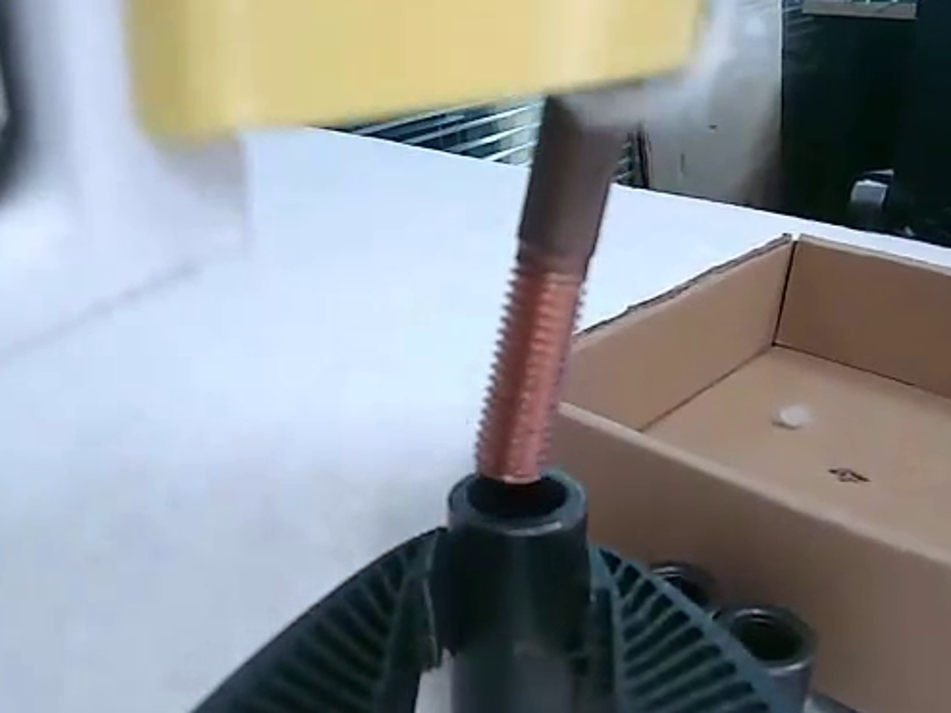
length estimate for the copper bolt at <576, 157> (millimetres): 46
